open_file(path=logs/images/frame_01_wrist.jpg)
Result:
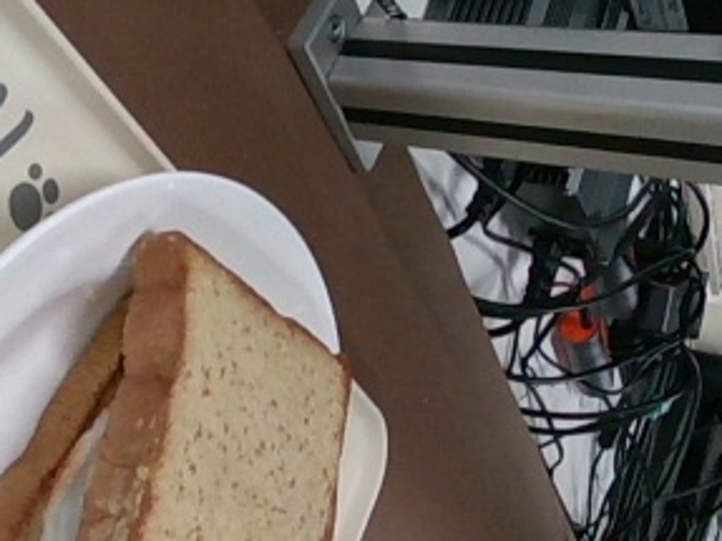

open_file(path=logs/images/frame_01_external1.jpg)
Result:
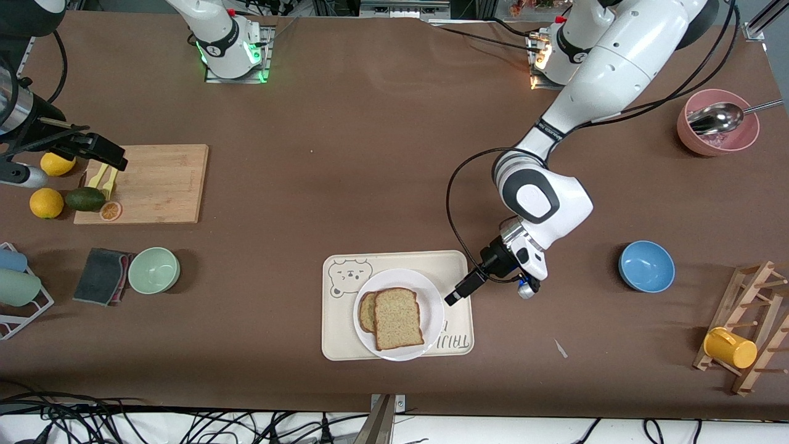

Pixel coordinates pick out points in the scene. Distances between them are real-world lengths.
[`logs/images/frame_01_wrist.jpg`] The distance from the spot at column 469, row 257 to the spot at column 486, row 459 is 16 cm.
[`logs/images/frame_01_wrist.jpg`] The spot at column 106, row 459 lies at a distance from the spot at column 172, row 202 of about 8 cm.
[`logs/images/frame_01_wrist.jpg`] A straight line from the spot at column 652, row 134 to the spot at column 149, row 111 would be 17 cm long.
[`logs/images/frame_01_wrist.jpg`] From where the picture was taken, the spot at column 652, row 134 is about 35 cm away.
